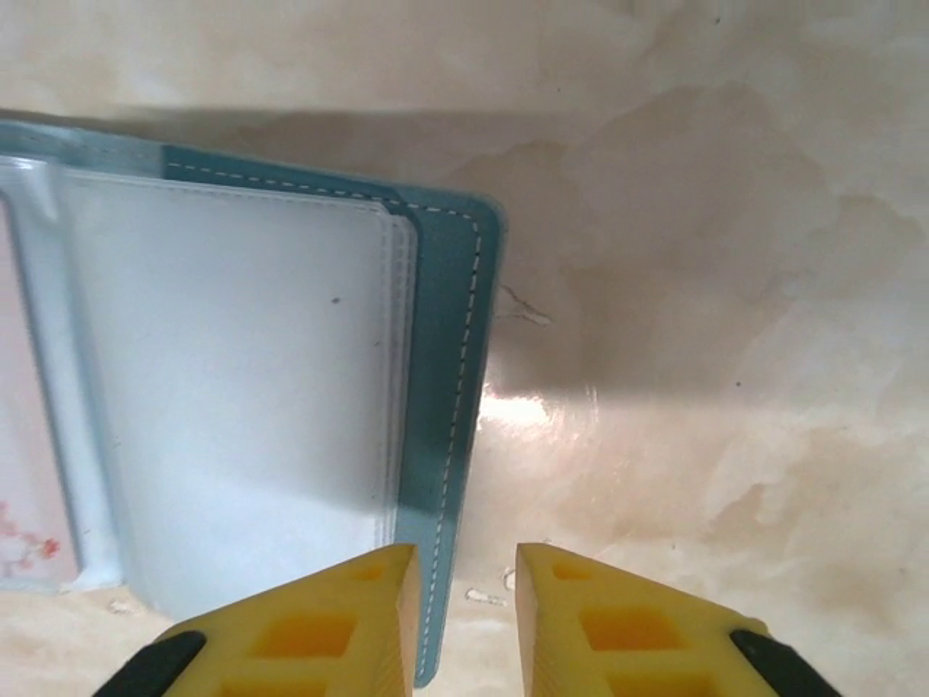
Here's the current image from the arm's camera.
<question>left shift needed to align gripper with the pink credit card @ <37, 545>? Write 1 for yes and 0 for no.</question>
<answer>1</answer>
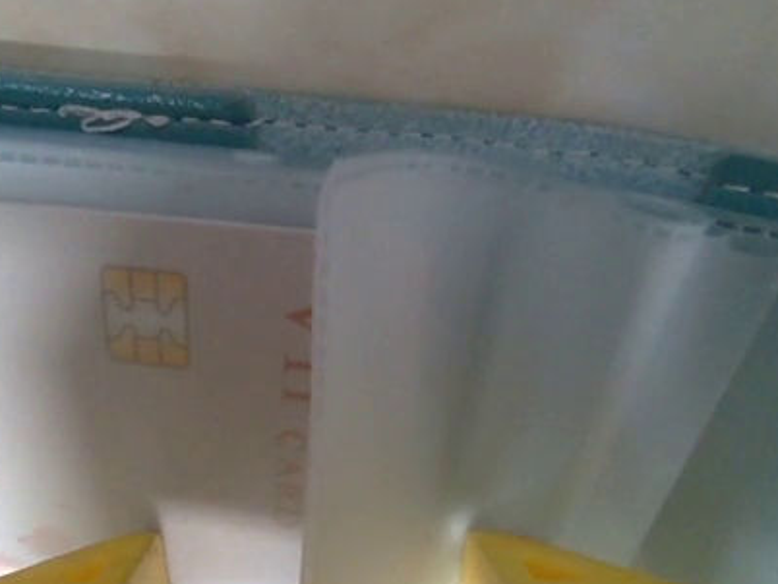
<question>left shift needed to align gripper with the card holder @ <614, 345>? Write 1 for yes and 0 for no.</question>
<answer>0</answer>
